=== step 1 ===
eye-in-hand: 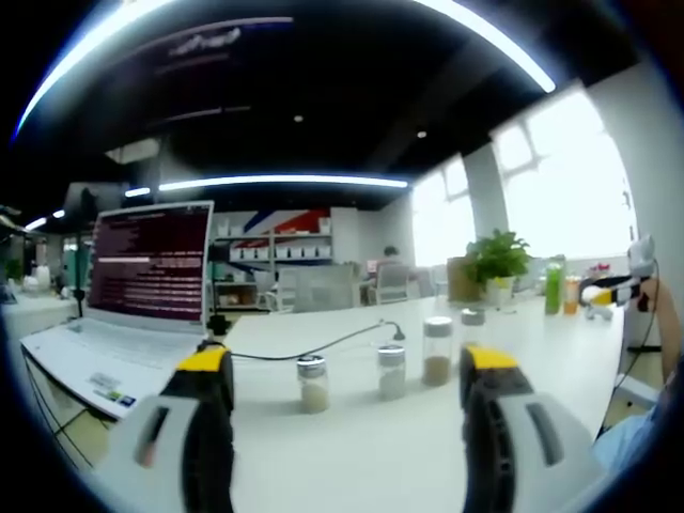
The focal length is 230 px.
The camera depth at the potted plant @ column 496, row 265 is eighty-eight centimetres.
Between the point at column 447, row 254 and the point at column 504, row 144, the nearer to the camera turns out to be the point at column 504, row 144.
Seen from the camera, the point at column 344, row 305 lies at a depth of one hundred sixty centimetres.
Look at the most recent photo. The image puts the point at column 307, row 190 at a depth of four hundred eighty-one centimetres.
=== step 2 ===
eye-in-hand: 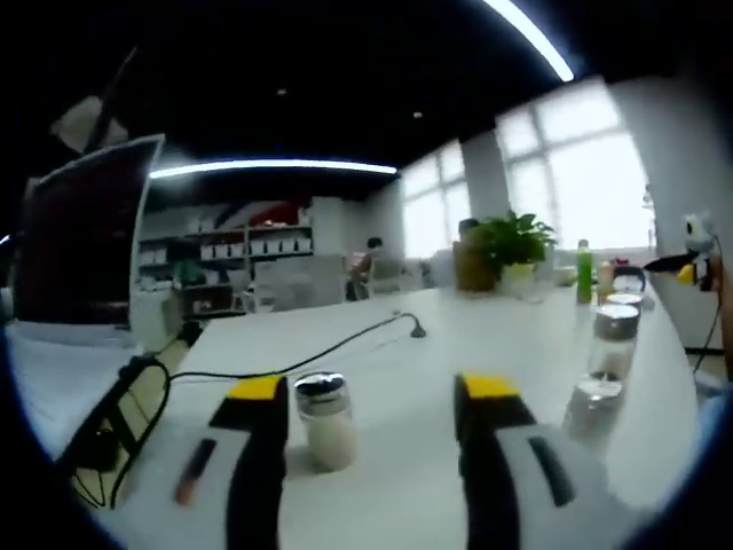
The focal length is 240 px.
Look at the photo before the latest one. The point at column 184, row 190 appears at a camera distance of three hundred fifty-four centimetres.
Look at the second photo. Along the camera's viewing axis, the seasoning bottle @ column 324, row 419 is sixteen centimetres out.
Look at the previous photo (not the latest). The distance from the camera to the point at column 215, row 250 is three hundred twenty-four centimetres.
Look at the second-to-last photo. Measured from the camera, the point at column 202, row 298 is thirty-one centimetres away.
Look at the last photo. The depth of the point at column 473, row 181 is two hundred eighty-six centimetres.
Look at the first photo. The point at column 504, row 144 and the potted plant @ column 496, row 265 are two hundred thirty-six centimetres apart.
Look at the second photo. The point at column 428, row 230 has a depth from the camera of three hundred eighty-seven centimetres.
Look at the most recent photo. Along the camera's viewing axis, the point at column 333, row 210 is five hundred twenty-eight centimetres out.
